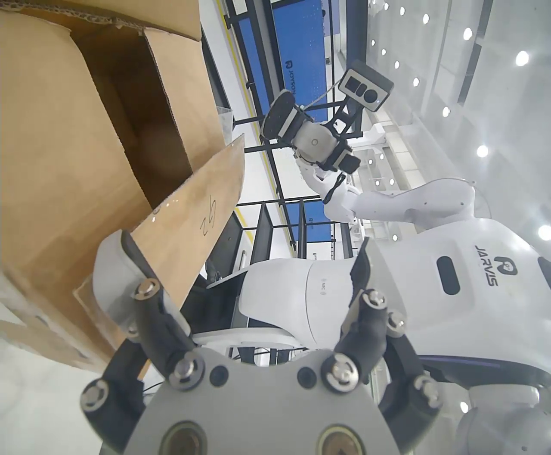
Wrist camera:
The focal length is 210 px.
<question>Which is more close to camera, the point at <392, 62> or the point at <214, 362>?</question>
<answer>point at <214, 362></answer>
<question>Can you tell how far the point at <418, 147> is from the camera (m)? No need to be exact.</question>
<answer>4.5</answer>
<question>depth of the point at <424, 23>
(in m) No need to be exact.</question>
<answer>3.6</answer>
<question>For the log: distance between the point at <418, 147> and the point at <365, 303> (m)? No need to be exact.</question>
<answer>5.9</answer>
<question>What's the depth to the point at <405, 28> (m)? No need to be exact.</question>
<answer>4.1</answer>
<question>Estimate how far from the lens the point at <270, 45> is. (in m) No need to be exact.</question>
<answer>0.8</answer>
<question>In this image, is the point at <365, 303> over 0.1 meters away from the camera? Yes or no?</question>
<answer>No</answer>
